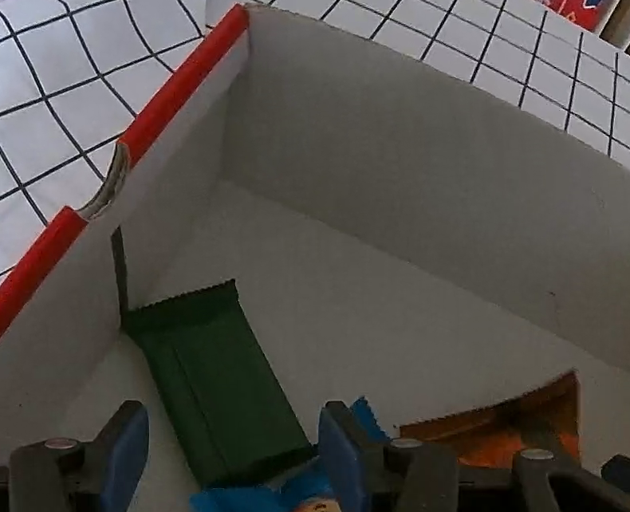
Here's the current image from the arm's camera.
Is point (411,298) more remote from the camera than the dark green snack bar @ (217,380)?
yes
Which one is deeper in the image, point (327,121) or point (403,273)?
point (403,273)
What's the range from the camera to the black-grid white cloth @ (49,5)? Write numbers in words.
thirteen inches
Work out which of point (41,187) and point (593,502) is closer to the camera.
point (593,502)
What depth would a depth sensor at the camera report for point (105,84)? Write numbers in words.
thirteen inches
Roughly how far is the dark green snack bar @ (217,380) from the black-grid white cloth @ (49,5) in the actual scene? Write numbers in words.
ten inches
distance from camera to point (214,168)? Write numbers in words.
eleven inches
